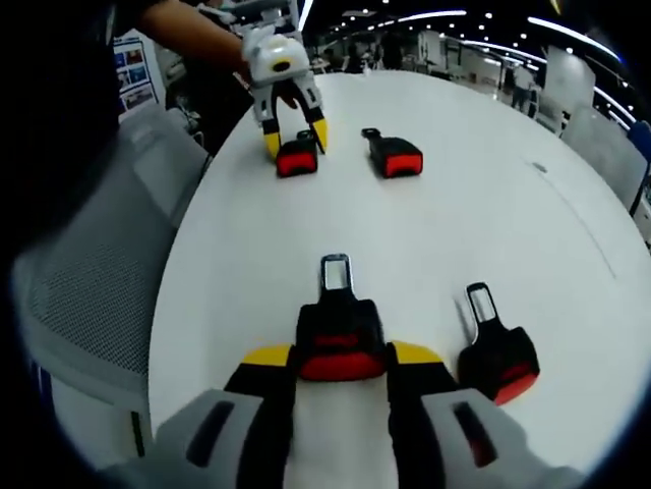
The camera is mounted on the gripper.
Depth of the surface at (x=453, y=195) from the viewer (inches)? Number only.
8.0
Depth of the surface at (x=480, y=205) from the viewer (inches)? Number only.
7.4
Depth of the surface at (x=363, y=164) from the viewer (inches)? Number only.
10.0
Depth of the surface at (x=201, y=131) from the viewer (inches)? Number only.
54.1
Depth of the surface at (x=179, y=248) from the viewer (inches)? Number only.
8.0
Depth of the surface at (x=349, y=401) from the viewer (inches)? Number only.
4.1
Along the viewing direction, how far away is the surface at (x=229, y=168) (inches)? Number only.
12.0
How far are the surface at (x=363, y=164) and the surface at (x=179, y=248) from each other (inches)? Number only.
9.7
